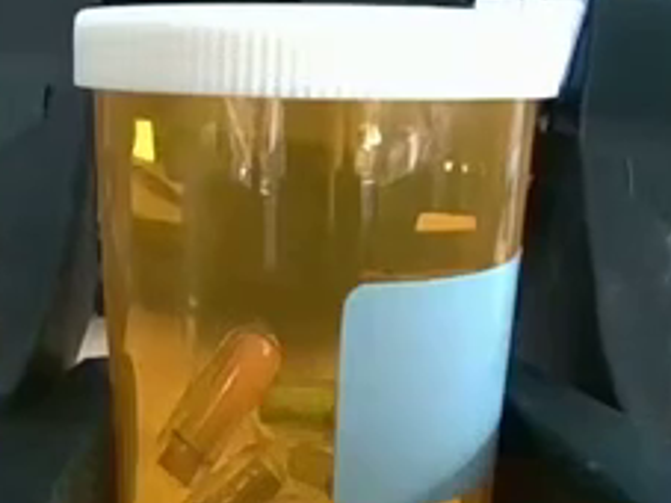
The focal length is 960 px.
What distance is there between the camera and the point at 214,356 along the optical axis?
0.083 m

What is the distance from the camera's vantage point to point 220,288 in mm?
82

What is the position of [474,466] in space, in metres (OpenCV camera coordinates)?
(0.012, 0.019, 0.090)

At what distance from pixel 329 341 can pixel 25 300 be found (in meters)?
0.039

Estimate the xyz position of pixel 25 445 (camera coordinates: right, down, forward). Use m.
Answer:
(-0.026, 0.016, 0.078)

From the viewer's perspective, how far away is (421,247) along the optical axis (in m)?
0.082

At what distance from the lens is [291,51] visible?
0.247ft

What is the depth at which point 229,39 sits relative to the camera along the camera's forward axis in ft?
0.248

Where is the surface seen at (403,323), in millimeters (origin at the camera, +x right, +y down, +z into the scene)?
(5, 6, 83)

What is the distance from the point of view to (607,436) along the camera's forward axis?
8.6cm

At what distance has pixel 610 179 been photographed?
0.121 m

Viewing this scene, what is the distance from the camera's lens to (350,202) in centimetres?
7.9

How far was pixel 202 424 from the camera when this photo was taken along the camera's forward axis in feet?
0.276
